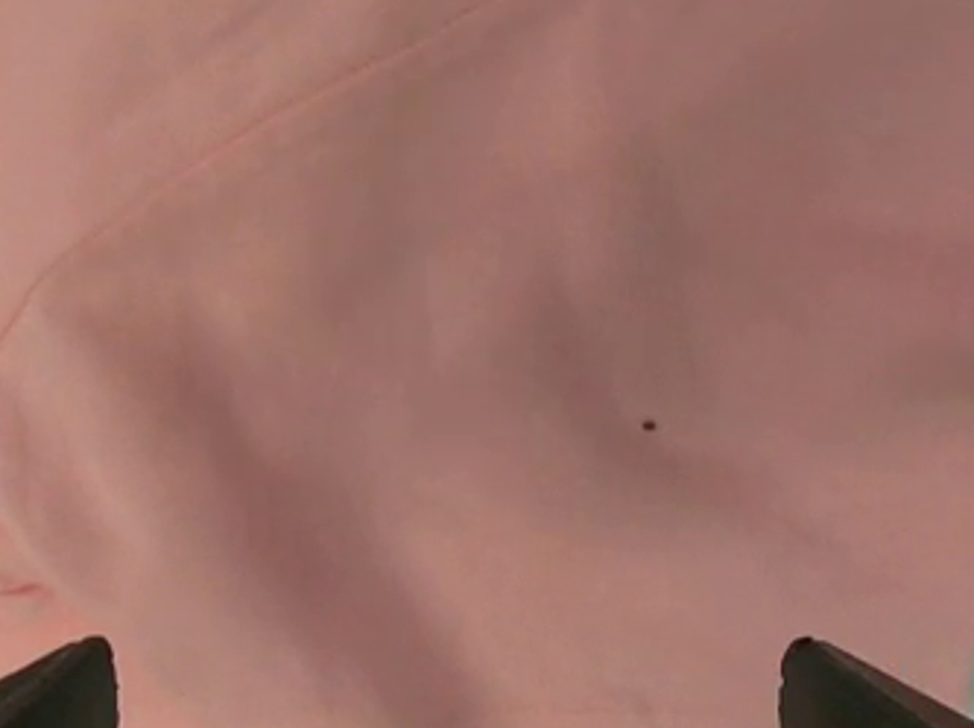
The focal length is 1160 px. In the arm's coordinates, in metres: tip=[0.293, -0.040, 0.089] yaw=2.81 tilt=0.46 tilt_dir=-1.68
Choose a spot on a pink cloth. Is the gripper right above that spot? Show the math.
Pink cloth: at (454, 276)
Spot straight below the gripper: (491, 458)
Gap right in the image ≈ -0.007 m
Gap up in the image ≈ 0.035 m
Image right, in the arm's axes = (cos(yaw), sin(yaw)) = (cos(2.81), sin(2.81)) = (-0.946, 0.326)
Image up, in the arm's axes = (-sin(yaw), cos(yaw)) = (-0.326, -0.946)
Move = gap right * image right + gap up * image up = -0.007 * (-0.946, 0.326) + 0.035 * (-0.326, -0.946) = (-0.005, -0.035) m
Target = tip + move = (0.293, -0.040) + (-0.005, -0.035) = (0.288, -0.075) m
Distance to move = sqrt((-0.005)^2 + (-0.035)^2) = 0.035 m
Lined up (within 0.02 m)? 0.035 >= 0.02, so no
